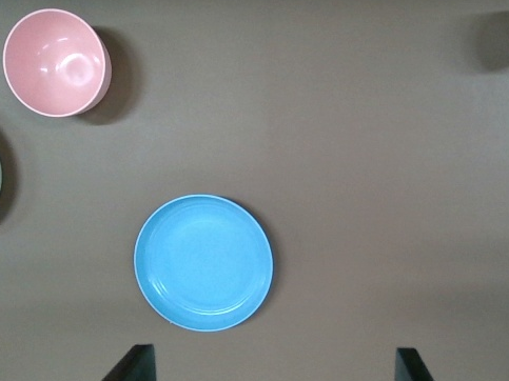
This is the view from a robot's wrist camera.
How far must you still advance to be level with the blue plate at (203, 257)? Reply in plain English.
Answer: The forward distance from the fingertips along the gripper's axis to the blue plate is 42.5 cm.
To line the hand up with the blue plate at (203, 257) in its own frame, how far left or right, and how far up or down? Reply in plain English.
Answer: To line the gripper up with the blue plate at (203, 257) in its own frame, it should move 13.4 cm to the left and 6.0 cm down.
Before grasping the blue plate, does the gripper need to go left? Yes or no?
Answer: Yes.
